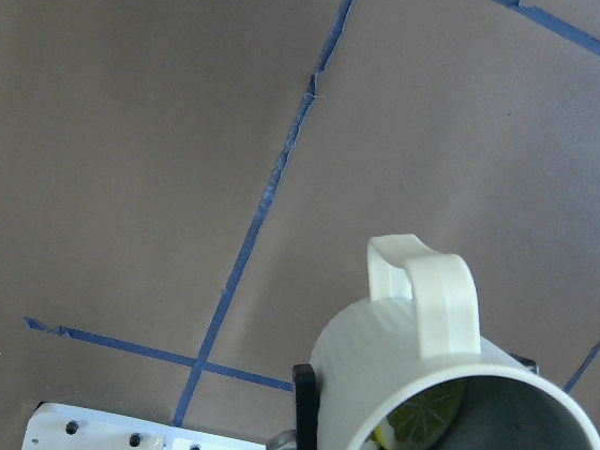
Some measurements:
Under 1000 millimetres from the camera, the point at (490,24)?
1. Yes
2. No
1

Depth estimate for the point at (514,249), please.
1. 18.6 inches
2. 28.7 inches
1

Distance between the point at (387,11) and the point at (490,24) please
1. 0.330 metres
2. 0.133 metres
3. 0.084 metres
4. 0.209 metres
3

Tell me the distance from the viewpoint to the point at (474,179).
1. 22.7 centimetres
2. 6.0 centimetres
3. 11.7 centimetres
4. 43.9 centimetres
4

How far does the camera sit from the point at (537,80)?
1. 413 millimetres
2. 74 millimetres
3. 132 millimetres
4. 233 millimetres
1

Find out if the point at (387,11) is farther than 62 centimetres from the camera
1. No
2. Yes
1

